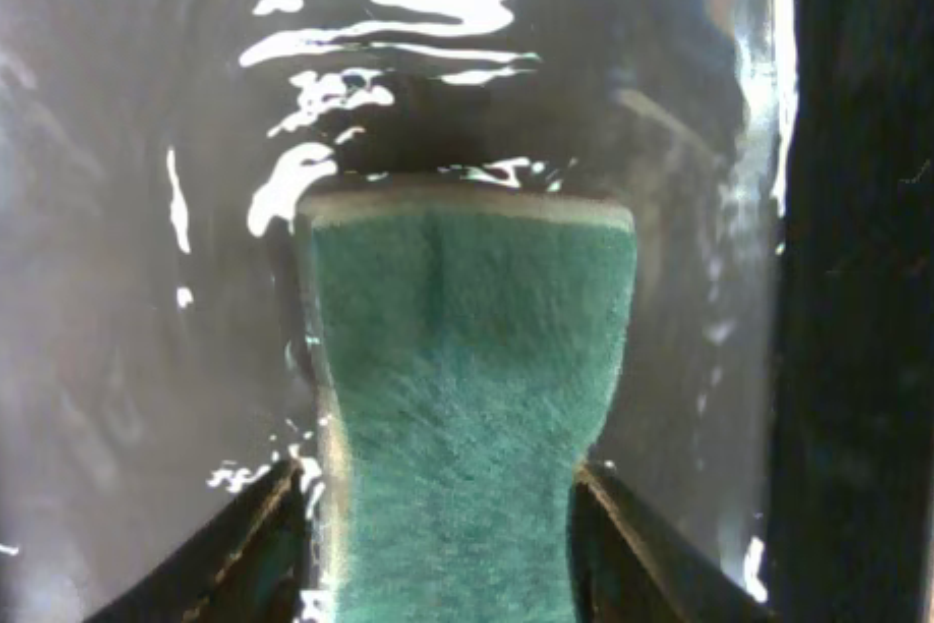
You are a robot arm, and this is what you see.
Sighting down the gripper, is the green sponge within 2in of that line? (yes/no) yes
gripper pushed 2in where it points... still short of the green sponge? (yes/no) no
